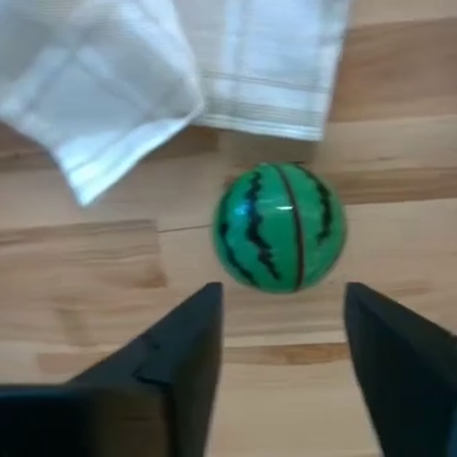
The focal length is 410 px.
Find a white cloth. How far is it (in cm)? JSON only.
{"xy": [97, 71], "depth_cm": 17.2}
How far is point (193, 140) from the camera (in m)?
0.21
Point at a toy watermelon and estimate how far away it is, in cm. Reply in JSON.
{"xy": [278, 230], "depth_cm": 16.9}
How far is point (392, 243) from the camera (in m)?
0.23
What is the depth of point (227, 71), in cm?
18.3
